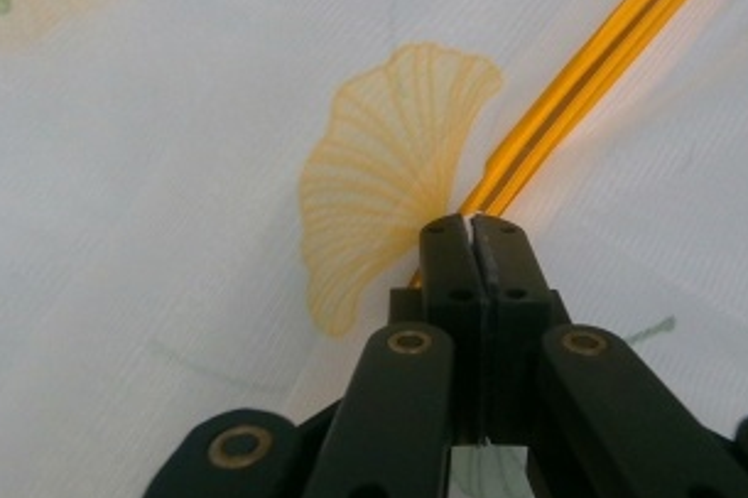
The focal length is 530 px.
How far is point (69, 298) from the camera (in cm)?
10.1
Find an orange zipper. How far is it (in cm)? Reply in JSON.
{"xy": [575, 91], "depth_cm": 12.4}
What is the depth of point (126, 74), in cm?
11.1
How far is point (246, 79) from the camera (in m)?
0.11
